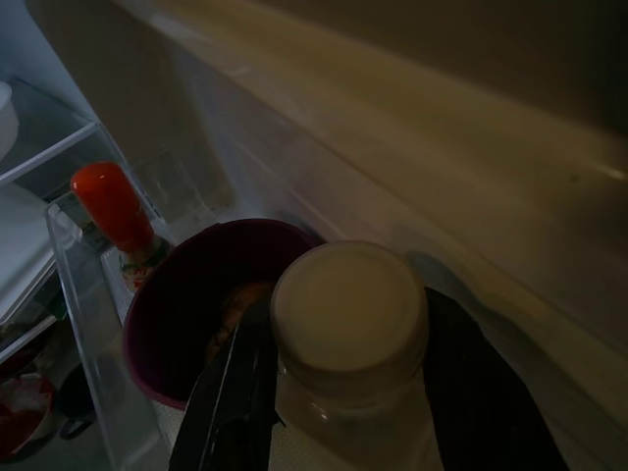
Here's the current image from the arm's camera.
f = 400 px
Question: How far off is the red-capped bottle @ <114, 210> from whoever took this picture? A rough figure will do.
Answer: 0.24 meters

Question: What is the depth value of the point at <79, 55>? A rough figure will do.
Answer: 0.23 meters

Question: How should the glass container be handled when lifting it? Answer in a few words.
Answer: Grip firmly, keep it upright

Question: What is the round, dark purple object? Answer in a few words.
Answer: An open bowl or cup

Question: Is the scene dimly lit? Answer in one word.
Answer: Yes

